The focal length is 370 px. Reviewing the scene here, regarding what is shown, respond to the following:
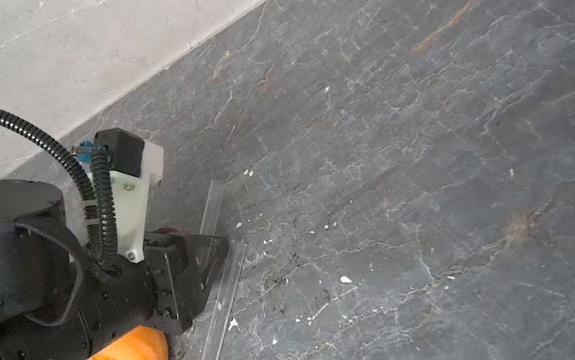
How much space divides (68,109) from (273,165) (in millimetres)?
421

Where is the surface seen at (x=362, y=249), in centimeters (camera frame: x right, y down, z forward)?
(5.8, 5.3, 29.7)

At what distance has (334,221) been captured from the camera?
1.043ft

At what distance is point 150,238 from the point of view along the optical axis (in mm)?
289

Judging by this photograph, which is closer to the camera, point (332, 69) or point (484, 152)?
point (484, 152)

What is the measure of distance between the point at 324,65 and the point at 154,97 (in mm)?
254

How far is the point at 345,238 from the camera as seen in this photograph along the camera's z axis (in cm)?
30.7

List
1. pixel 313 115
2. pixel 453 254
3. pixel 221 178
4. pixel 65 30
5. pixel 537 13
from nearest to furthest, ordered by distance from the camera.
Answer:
pixel 453 254
pixel 537 13
pixel 313 115
pixel 221 178
pixel 65 30

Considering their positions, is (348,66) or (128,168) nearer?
(128,168)

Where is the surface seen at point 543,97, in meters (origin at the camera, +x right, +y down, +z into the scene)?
(0.177, -0.052, 0.280)

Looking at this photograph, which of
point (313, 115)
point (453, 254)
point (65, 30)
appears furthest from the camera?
point (65, 30)

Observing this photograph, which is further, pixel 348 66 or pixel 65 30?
pixel 65 30

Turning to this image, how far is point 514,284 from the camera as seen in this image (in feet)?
0.80

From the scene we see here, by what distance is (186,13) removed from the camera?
0.50m

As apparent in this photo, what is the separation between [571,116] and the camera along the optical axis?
0.27 m

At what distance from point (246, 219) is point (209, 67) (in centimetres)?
21.1

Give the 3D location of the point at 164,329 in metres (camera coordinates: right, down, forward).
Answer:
(-0.097, 0.110, 0.275)

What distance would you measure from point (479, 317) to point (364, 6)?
28.6 centimetres

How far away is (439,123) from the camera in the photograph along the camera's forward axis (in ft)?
1.01

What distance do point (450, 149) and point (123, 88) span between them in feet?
1.54

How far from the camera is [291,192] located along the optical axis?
1.147 ft

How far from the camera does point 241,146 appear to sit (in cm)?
40.3

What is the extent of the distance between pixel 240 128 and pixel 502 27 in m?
0.25
